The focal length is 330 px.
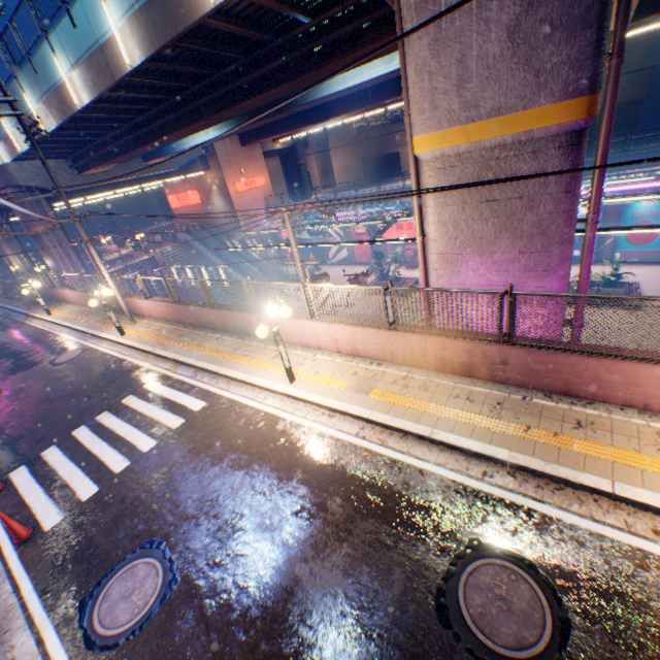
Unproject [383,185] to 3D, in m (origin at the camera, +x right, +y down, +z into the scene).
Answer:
(7.50, -20.46, 46.59)

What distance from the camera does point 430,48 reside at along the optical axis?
6309 millimetres

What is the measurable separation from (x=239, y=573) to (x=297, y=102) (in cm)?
2114

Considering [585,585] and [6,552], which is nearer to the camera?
[585,585]

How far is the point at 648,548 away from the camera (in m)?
4.37

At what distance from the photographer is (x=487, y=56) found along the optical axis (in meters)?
5.91

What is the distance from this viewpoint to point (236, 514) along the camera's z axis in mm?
6133

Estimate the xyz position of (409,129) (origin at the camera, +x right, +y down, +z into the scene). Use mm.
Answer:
(1842, -4623, 7605)

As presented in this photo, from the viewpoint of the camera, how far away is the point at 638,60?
31.5m

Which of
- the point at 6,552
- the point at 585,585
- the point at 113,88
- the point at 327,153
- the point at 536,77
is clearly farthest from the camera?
the point at 327,153

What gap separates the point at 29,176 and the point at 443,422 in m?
31.1

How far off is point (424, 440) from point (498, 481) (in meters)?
1.45

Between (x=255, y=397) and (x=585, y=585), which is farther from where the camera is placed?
(x=255, y=397)

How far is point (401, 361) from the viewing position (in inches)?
336

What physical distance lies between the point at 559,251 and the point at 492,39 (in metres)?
4.09

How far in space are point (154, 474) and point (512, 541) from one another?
713 cm

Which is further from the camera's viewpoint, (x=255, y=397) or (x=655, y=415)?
(x=255, y=397)

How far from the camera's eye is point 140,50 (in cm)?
1129

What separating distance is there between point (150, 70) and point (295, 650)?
18288 millimetres

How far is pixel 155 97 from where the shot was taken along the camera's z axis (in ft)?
50.1

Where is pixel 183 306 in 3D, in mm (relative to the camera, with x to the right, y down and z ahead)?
(-6179, -976, 13875)

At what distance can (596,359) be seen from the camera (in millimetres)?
5914

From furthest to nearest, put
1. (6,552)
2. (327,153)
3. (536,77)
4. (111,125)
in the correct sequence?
1. (327,153)
2. (111,125)
3. (6,552)
4. (536,77)
